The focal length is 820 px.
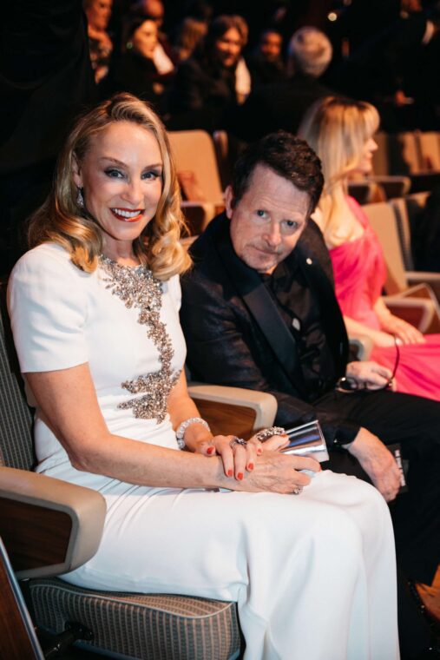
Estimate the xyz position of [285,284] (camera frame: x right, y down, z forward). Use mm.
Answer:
(192, -133, 2385)

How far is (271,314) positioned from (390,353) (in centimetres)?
74

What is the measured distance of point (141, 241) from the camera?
1.96 metres

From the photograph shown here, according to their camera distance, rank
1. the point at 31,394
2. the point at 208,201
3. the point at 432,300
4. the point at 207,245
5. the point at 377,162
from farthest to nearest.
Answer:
1. the point at 377,162
2. the point at 208,201
3. the point at 432,300
4. the point at 207,245
5. the point at 31,394

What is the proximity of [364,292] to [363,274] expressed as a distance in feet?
0.24

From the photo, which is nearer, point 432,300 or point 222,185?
point 432,300

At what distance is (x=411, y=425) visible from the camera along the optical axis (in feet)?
7.65

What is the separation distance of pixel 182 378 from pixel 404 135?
5265 millimetres

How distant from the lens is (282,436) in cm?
182

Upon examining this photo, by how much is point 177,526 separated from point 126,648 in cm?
25

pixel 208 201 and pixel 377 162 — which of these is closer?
pixel 208 201

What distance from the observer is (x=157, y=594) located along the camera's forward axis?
1.59 m

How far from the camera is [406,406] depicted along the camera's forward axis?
2.39m

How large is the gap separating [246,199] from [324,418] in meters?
0.61

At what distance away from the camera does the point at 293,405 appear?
2139 mm

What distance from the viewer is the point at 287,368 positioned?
2234 mm

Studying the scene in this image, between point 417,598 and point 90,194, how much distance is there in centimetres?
131

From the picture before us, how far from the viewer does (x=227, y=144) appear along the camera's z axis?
5270mm

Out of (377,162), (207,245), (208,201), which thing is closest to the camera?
(207,245)

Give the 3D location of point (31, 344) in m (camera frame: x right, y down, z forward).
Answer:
(-0.37, 0.03, 1.62)

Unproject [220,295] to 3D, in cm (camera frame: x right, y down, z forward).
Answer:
(0, -9, 216)

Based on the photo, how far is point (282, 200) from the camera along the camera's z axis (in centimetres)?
213

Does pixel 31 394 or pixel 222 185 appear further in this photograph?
pixel 222 185
